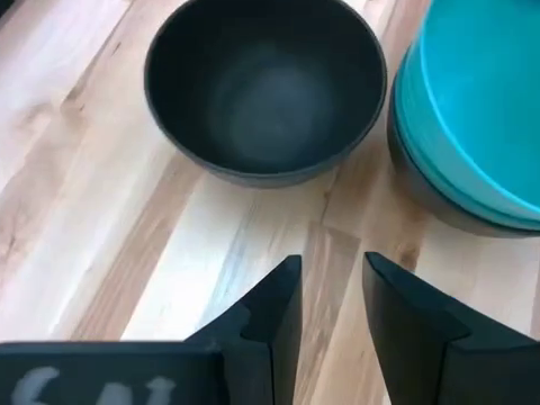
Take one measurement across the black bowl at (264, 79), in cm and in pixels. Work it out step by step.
Physical size ≈ 14.4 cm
Edge pixels: (146, 93), (385, 93)
Size in the image = 385 - 146 = 239 px
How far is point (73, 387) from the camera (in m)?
0.04
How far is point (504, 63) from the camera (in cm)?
26.1
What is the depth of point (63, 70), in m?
0.30
